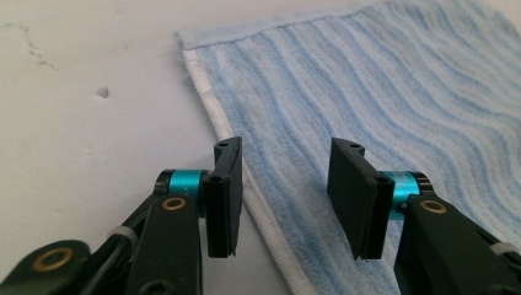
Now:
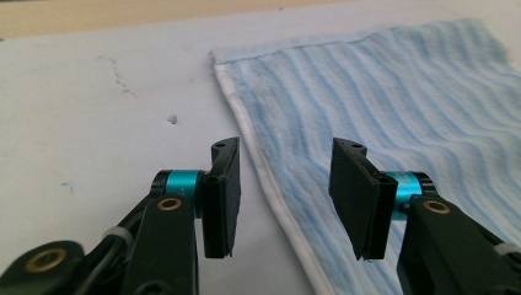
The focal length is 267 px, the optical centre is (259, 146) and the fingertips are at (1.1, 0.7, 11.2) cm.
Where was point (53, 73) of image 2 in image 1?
out of view
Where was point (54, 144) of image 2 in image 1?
out of view
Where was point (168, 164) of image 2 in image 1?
[99, 144]
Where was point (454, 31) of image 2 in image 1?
[454, 3]
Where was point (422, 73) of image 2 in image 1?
[426, 49]
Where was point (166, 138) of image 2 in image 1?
[95, 114]
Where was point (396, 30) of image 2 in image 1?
[390, 3]
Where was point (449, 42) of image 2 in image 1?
[451, 15]
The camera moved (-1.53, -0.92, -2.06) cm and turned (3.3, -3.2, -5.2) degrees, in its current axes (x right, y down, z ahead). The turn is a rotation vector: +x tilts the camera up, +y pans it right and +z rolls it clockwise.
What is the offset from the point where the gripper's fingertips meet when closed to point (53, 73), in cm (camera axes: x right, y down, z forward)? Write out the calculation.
Match in image 1: out of view, so can't triangulate
Depth by eye ≈ 15.6 cm
Right of the camera ≈ -12.2 cm
Down from the camera ≈ -4.3 cm
Offset = (right, down, depth) - fingertips = (-12.2, -4.3, 15.6) - (1.1, 0.7, 11.2) = (-13.3, -5.0, 4.4) cm
Is that point where the fingertips would close? no
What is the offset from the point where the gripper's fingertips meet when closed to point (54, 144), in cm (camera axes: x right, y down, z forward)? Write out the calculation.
Match in image 1: out of view, so can't triangulate
Depth by eye ≈ 13.2 cm
Right of the camera = (x - centre x) · depth / focal length = (54 - 259) · 13.2 / 267 = -10.1 cm
Down from the camera = (y - centre y) · depth / focal length = (144 - 146) · 13.2 / 267 = -0.1 cm
Offset = (right, down, depth) - fingertips = (-10.1, -0.1, 13.2) - (1.1, 0.7, 11.2) = (-11.2, -0.8, 2.0) cm
Is that point where the fingertips would close? no
